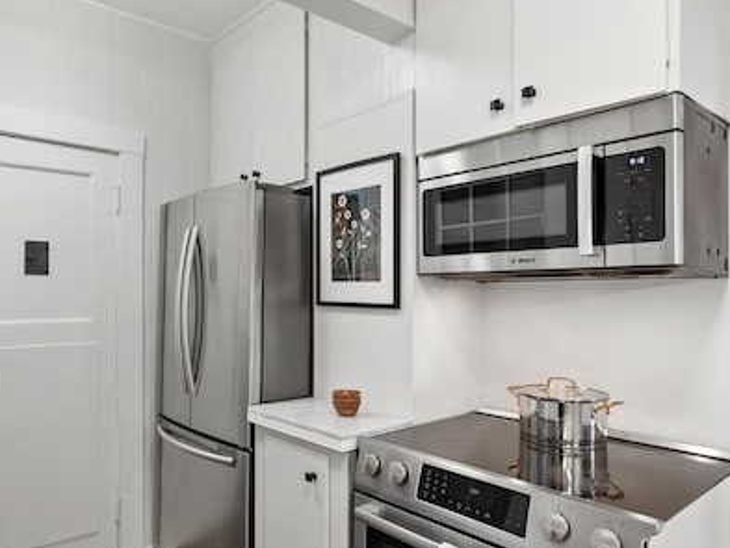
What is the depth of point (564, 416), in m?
1.60
